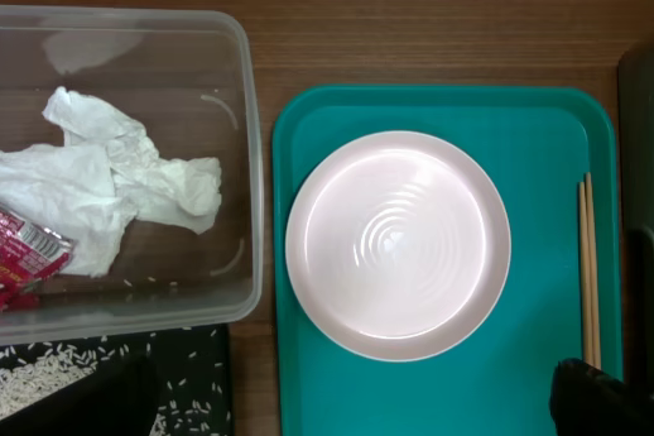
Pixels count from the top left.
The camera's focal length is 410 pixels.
the white plate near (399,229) distance (gripper tips) (inches)	10.2
